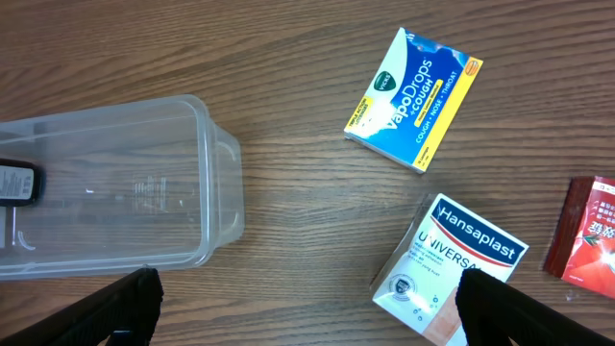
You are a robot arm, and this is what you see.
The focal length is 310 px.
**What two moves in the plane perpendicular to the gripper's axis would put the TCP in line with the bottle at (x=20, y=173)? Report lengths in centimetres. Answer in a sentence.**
Move the gripper 32.7 centimeters left and 7.7 centimeters down.

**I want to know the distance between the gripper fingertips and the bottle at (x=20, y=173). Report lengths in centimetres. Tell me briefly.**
My estimate: 41.7 centimeters.

